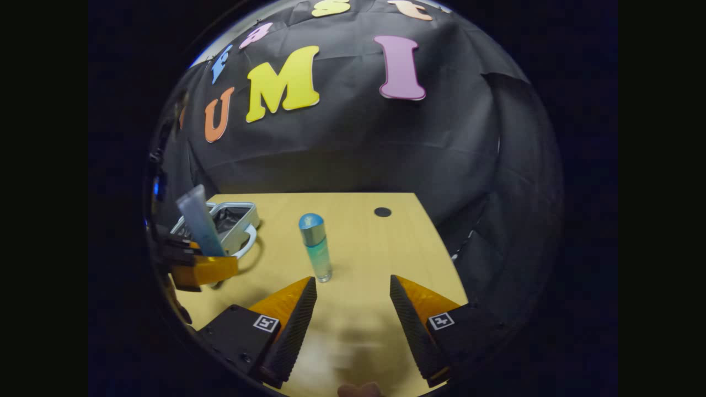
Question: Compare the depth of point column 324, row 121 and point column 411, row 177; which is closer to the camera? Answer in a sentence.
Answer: Point column 324, row 121 is closest.

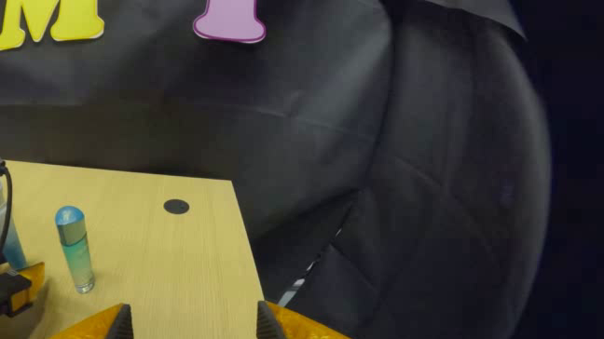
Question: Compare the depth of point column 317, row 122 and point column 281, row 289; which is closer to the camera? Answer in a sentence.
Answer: Point column 317, row 122 is closest.

